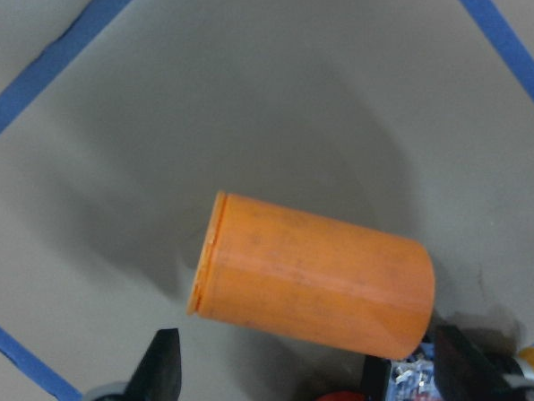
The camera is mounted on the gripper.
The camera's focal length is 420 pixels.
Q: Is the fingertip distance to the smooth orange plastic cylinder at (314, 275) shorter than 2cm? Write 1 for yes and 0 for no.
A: 0
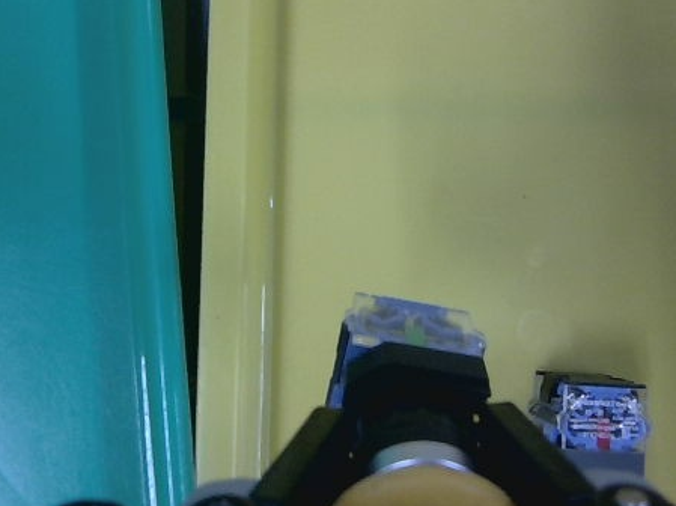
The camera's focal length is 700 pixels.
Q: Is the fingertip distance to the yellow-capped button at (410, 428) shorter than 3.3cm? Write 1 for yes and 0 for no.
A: 1
